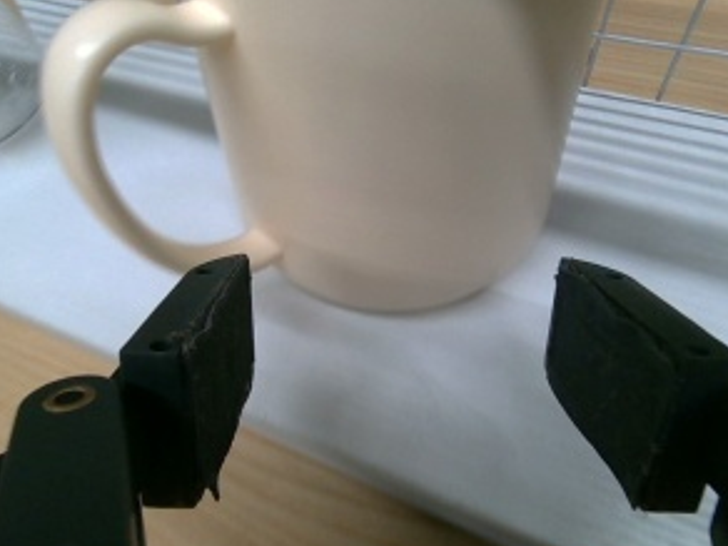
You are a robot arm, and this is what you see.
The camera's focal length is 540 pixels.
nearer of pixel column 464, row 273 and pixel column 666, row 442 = pixel column 666, row 442
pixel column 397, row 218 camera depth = 110 millimeters
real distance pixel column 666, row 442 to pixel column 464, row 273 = 63 millimeters
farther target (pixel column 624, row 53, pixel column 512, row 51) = pixel column 624, row 53
